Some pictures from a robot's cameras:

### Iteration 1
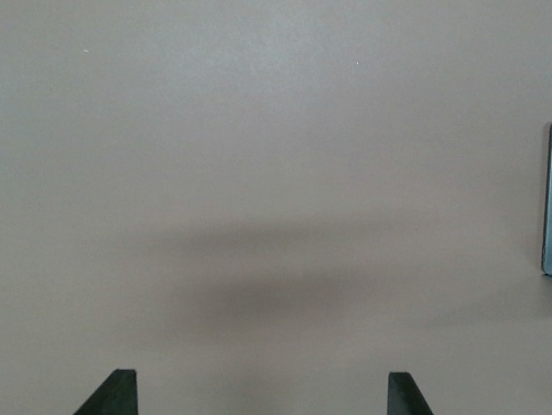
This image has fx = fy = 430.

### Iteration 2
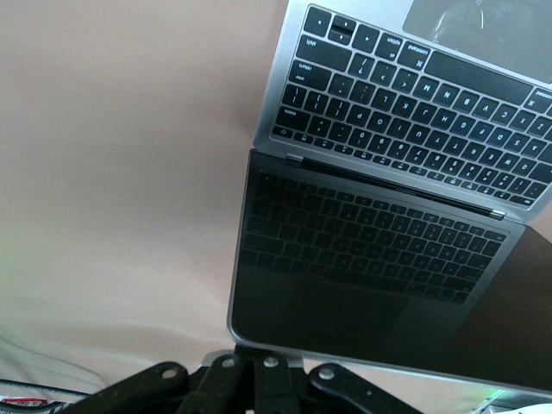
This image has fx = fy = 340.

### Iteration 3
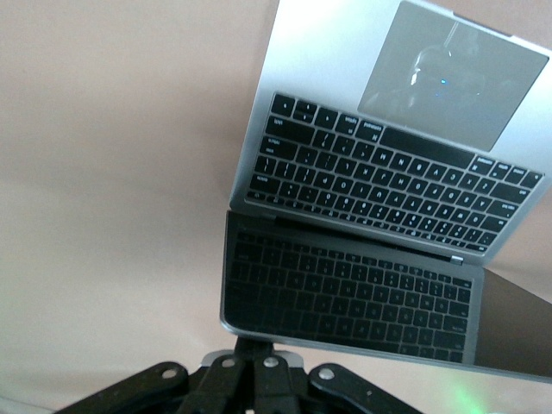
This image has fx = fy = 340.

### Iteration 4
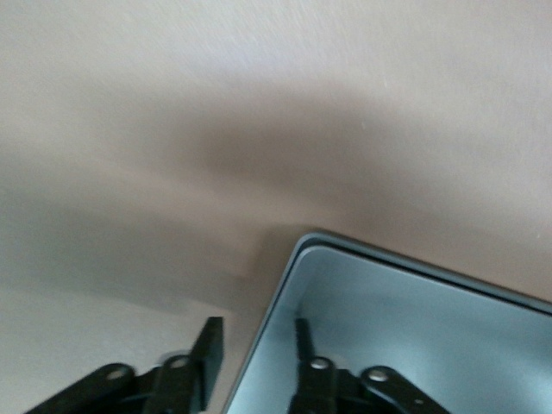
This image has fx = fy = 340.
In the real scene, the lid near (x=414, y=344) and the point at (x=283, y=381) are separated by 3.0 inches, point to point.
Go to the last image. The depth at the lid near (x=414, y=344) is 7.1 inches.
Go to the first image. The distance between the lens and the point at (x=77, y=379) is 23.8 inches.
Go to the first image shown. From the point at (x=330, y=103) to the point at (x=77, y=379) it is 20.3 inches.
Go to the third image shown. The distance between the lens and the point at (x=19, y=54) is 9.8 inches.
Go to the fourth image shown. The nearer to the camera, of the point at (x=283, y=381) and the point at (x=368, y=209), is the point at (x=368, y=209).
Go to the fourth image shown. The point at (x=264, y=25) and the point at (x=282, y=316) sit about 5.2 inches from each other.
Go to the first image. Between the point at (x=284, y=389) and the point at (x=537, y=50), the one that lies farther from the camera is the point at (x=284, y=389).
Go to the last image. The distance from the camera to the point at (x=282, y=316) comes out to 6.7 inches.
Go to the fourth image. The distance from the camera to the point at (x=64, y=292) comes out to 6.6 inches.
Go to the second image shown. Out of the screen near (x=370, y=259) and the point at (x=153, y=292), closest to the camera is the screen near (x=370, y=259).
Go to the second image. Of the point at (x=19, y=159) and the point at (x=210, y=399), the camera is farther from the point at (x=19, y=159).
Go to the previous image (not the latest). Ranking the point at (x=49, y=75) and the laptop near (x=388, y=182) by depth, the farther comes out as the laptop near (x=388, y=182).
